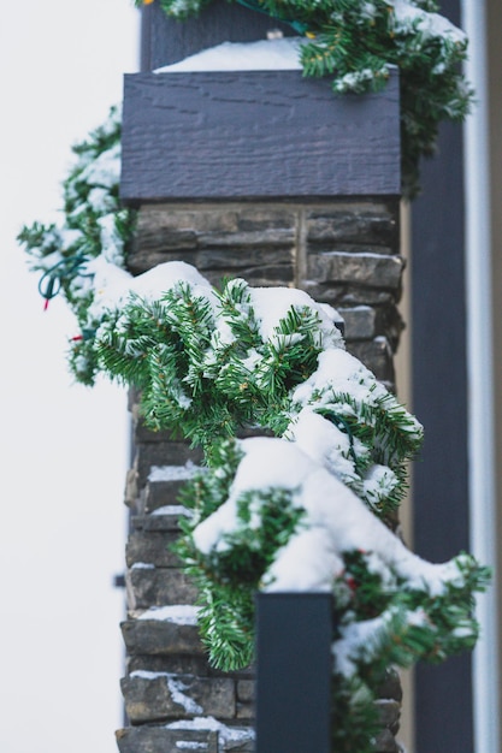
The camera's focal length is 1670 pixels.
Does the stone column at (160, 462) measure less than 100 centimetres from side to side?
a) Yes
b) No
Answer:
a
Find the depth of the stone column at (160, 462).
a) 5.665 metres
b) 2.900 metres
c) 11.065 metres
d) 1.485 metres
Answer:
b
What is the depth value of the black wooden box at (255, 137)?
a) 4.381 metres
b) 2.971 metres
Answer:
b
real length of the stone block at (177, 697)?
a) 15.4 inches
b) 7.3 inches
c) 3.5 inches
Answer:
b
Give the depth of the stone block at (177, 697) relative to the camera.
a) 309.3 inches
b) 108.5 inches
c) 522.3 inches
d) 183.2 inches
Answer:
b
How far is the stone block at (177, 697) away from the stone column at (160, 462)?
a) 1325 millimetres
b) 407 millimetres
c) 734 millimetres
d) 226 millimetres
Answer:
b
